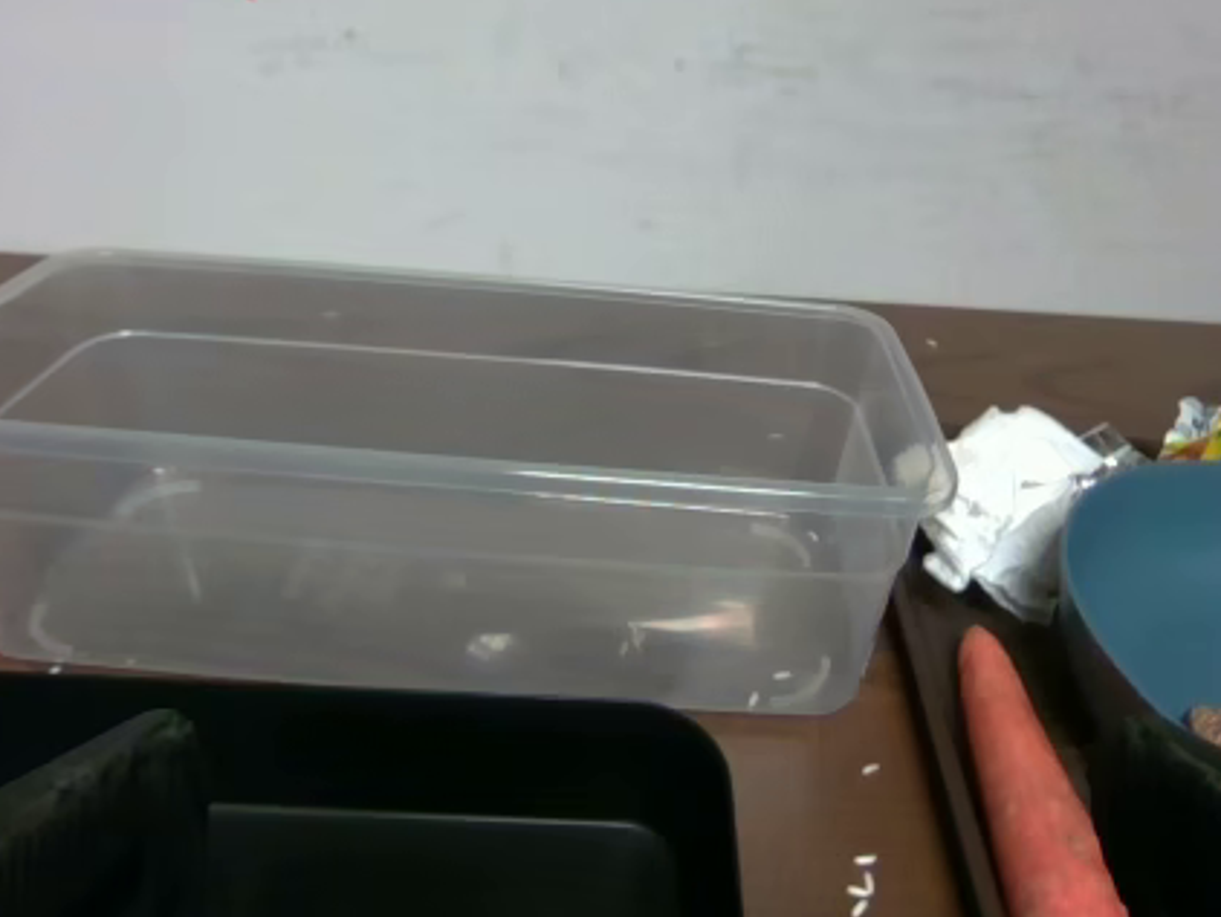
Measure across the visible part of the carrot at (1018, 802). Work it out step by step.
True size ≈ 2.5 cm
Edge pixels: (986, 815), (1070, 783)
Size in pixels = √((1070 - 986)² + (815 - 783)²) = 90 px
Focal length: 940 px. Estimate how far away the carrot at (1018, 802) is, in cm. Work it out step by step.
Distance from the camera = focal length × true size / size in pixels = 940 × 2.5 / 90 = 26.1 cm
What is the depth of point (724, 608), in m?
0.283
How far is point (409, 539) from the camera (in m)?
0.266
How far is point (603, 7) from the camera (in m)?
0.528
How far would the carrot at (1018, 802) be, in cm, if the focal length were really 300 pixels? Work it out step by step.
Distance from the camera = focal length × true size / size in pixels = 300 × 2.5 / 90 = 8.3 cm
